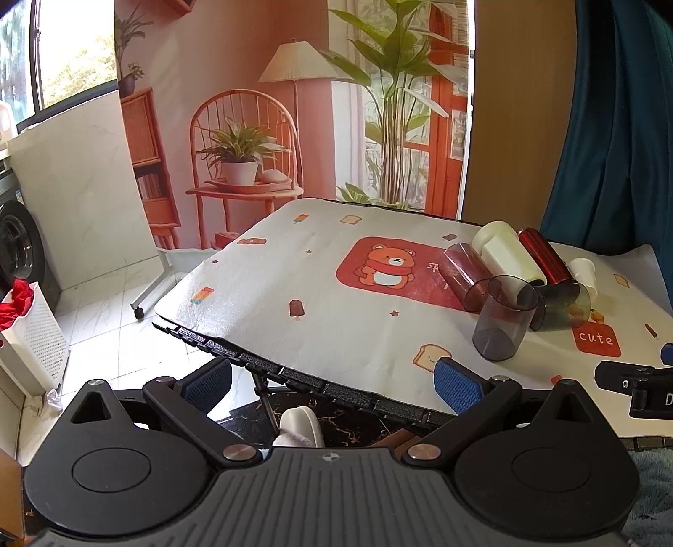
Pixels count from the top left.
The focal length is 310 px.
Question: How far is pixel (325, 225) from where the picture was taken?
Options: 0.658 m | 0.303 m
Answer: 0.658 m

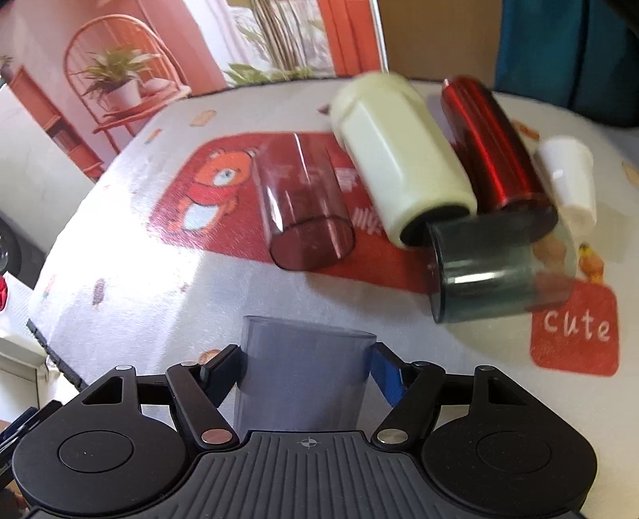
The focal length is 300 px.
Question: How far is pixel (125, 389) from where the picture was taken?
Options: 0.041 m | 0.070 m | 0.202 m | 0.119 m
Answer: 0.070 m

